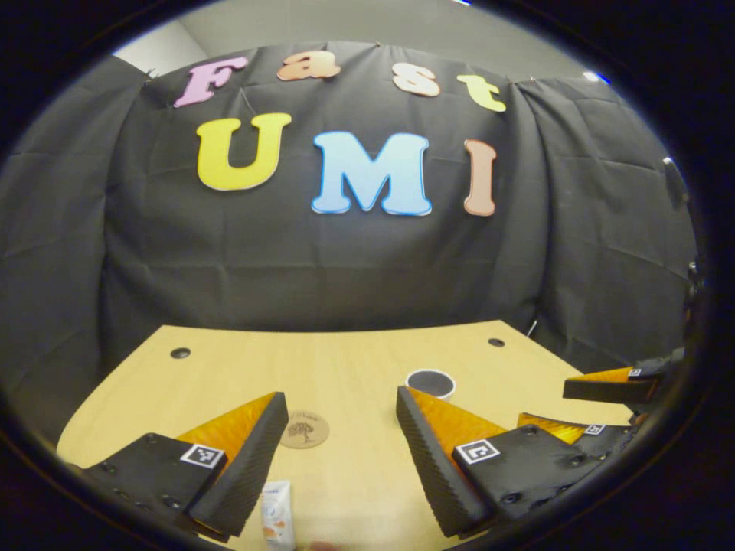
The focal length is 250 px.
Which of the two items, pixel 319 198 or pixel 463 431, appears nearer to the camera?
pixel 463 431

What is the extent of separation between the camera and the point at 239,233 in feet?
2.48

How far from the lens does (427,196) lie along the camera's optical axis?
0.83 metres

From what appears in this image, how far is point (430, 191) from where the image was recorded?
0.83m

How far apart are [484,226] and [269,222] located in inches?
32.25

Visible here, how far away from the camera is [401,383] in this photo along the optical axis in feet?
1.66

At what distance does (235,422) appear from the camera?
8.5 cm

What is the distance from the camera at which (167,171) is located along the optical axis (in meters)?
0.63

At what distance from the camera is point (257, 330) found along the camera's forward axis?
0.83 meters

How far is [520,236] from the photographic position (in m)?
0.94

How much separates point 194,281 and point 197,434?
89.3 cm

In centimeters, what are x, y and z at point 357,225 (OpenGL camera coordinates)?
(-3.3, 19.5, -82.1)

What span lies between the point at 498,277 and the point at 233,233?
1.07 metres

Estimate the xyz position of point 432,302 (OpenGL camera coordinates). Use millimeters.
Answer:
(259, -119, -934)

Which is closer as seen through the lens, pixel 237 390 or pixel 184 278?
pixel 237 390

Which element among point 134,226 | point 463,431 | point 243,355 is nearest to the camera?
point 463,431

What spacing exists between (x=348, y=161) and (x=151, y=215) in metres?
0.80

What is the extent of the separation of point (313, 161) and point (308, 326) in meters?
0.68

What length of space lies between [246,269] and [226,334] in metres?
0.27

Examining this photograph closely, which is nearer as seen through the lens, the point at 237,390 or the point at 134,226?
the point at 237,390

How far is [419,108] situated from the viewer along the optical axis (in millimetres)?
748

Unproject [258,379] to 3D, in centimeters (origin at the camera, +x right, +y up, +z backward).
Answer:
(-23.2, -26.1, -45.1)

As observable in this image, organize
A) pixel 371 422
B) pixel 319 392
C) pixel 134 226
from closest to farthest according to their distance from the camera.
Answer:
pixel 371 422 < pixel 319 392 < pixel 134 226
